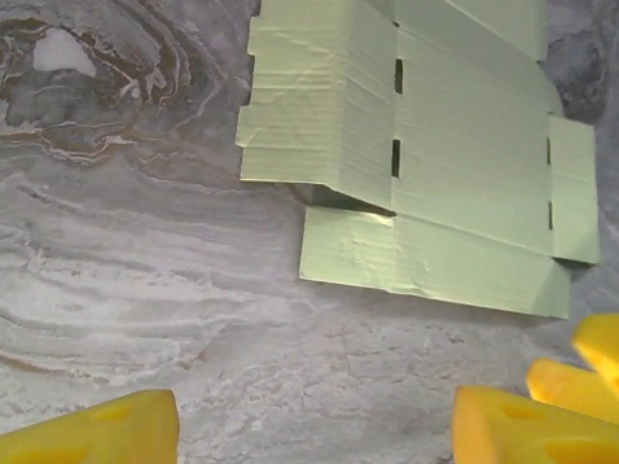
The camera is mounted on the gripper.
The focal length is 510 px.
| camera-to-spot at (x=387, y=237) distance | 0.24 m. |
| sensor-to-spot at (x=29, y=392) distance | 0.17 m. |
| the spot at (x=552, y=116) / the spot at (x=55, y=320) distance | 0.33 m. |
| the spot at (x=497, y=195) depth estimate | 0.30 m. |
